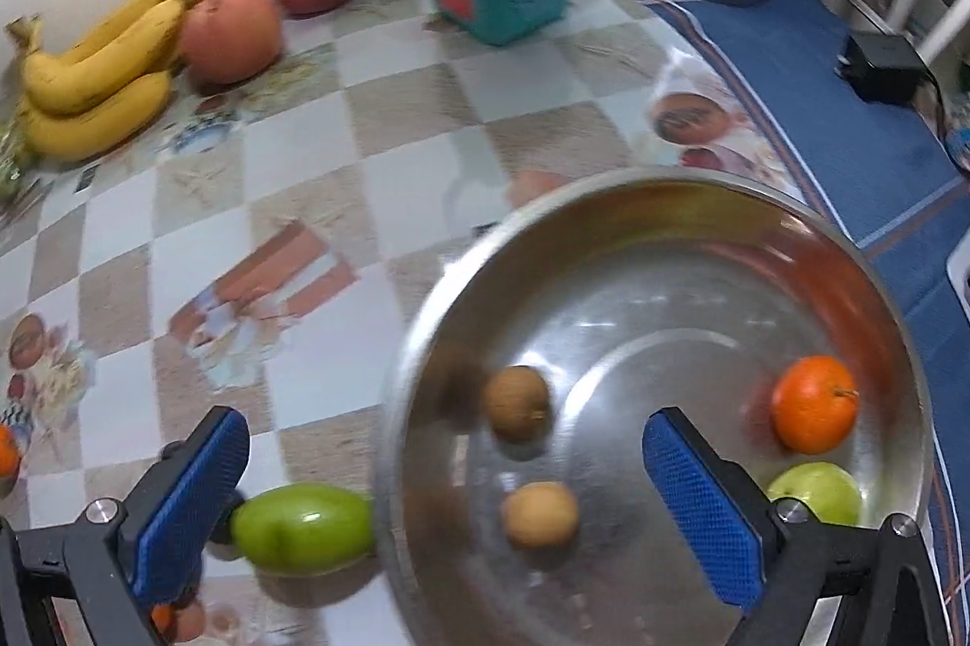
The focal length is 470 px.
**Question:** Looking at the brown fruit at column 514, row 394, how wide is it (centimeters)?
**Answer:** 2.4

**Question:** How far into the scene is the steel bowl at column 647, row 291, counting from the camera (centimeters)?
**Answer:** 19.0

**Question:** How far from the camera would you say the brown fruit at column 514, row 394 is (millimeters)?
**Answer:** 158

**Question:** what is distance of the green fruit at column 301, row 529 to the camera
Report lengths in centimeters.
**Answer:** 14.1

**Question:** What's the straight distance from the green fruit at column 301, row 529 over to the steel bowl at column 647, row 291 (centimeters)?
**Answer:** 16.6

